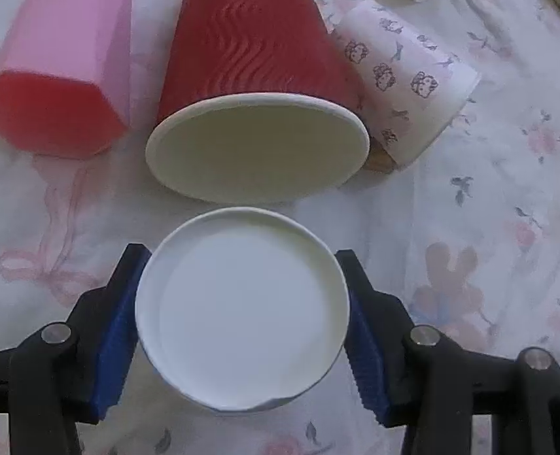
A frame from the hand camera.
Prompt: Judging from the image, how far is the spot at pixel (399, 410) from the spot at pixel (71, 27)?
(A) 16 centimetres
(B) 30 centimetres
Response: (A) 16 centimetres

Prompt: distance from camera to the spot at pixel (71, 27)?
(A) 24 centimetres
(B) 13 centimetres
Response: (B) 13 centimetres

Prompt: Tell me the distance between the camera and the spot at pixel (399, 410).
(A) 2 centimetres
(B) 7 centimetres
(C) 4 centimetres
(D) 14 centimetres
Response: (B) 7 centimetres

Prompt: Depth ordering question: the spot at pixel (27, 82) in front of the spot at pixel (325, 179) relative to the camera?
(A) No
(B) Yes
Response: (B) Yes

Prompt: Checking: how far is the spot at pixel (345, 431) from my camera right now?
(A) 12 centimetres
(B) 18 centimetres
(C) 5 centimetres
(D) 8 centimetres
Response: (B) 18 centimetres

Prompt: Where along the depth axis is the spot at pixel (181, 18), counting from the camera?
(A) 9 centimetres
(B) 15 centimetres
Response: (B) 15 centimetres

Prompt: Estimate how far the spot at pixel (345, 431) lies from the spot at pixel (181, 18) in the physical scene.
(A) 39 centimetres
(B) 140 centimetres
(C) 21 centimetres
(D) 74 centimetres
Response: (C) 21 centimetres

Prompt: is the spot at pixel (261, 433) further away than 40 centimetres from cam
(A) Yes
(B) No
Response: (B) No

